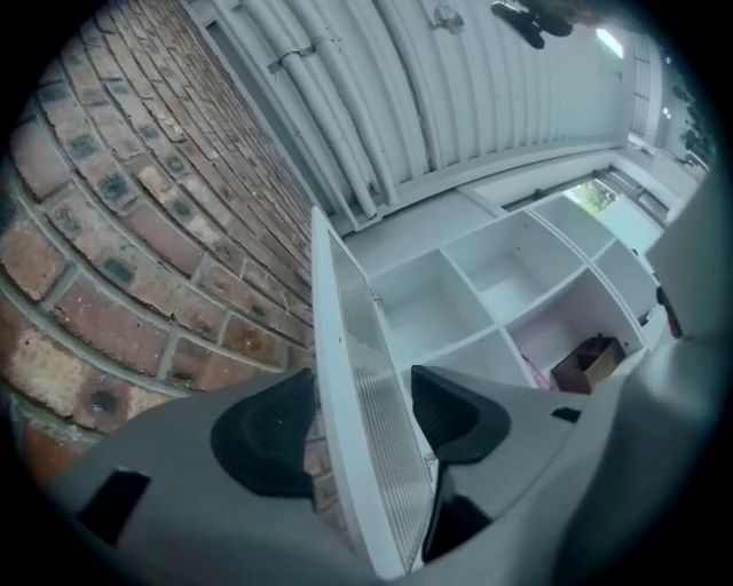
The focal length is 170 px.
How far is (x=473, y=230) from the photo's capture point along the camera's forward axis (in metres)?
0.528

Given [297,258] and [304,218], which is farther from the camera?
[304,218]

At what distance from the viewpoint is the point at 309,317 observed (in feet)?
1.292

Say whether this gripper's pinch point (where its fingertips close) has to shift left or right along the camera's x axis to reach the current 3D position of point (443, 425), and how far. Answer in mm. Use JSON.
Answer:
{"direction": "right", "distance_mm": 26}

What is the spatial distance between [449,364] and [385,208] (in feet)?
3.658

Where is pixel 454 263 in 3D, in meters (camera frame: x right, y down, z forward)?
(0.268, -0.076, 0.490)

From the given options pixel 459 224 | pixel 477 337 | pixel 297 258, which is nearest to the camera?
pixel 477 337

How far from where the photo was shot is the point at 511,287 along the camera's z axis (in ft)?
1.946

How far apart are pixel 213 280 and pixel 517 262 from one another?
993mm

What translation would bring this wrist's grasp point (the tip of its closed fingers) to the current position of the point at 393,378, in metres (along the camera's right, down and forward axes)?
(0.048, 0.131, 0.219)

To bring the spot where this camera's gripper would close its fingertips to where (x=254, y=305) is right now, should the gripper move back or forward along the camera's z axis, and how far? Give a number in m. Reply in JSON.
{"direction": "forward", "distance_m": 0.136}

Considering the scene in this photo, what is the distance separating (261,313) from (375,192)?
1.291 meters

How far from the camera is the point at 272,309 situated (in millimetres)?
281

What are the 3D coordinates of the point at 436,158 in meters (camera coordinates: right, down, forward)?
(0.577, -1.065, 1.154)

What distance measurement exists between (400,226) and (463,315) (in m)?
0.843

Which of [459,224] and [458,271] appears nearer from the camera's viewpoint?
[458,271]

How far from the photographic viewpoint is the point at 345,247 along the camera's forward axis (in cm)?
45.7

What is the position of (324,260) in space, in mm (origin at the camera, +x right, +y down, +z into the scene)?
(-67, -46, 273)

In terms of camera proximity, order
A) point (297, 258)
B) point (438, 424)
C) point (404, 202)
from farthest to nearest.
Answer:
point (404, 202)
point (297, 258)
point (438, 424)

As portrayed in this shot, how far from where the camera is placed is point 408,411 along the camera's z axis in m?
0.307

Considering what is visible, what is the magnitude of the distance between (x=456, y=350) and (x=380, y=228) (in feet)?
3.517

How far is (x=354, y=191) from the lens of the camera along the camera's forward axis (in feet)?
2.915

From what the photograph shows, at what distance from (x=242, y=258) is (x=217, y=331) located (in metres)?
0.138

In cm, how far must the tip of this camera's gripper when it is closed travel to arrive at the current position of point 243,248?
29.7

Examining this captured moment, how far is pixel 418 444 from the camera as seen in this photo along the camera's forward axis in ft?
0.890

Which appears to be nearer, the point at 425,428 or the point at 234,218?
the point at 425,428

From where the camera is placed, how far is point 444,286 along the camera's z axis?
0.629 meters
